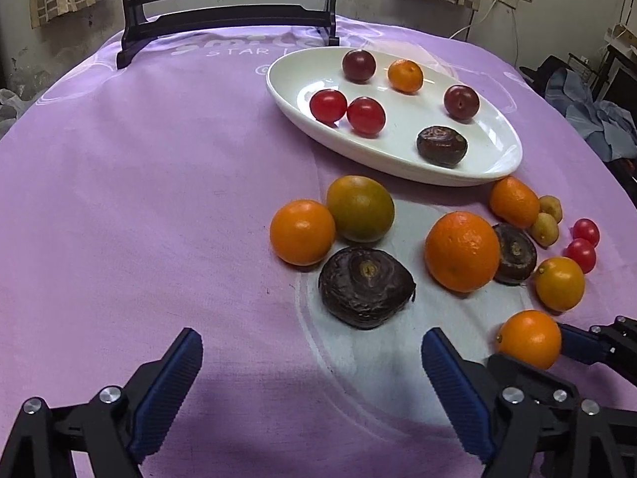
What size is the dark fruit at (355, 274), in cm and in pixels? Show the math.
Real size ≈ 4.1 cm
Edge pixels: (337, 251), (389, 317)
Size in the image = sqrt((389 - 337)^2 + (317 - 251)^2) = 84 px
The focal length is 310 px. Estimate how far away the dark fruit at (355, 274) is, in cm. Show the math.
Distance = focal length * real size / size in the image = 310 * 4.1 / 84 = 15.1 cm
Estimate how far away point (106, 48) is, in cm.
39.1
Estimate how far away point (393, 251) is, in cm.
18.3
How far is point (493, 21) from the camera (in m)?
0.808
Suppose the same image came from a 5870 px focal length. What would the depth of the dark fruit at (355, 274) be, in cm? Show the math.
Distance = focal length * real size / size in the image = 5870 * 4.1 / 84 = 286.5 cm
